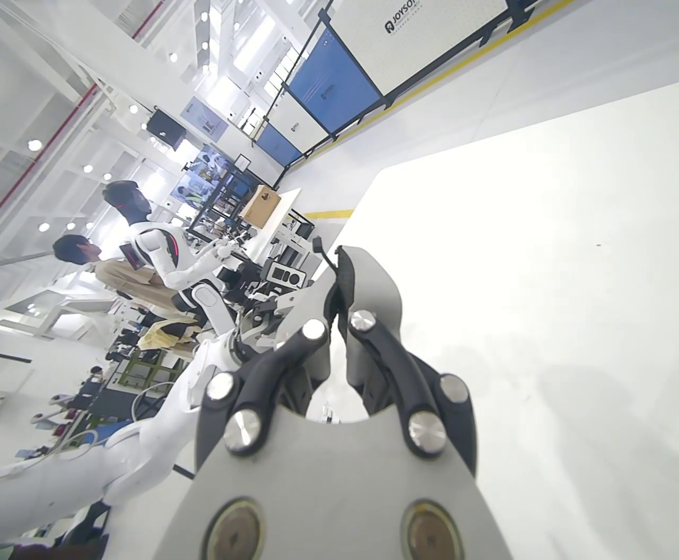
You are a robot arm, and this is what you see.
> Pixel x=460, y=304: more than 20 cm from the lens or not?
Yep
